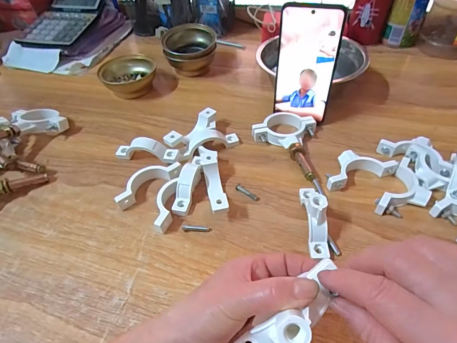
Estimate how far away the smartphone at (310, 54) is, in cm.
39.8
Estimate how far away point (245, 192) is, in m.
0.367
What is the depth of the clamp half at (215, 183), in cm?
36.5
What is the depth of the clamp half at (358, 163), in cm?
37.6
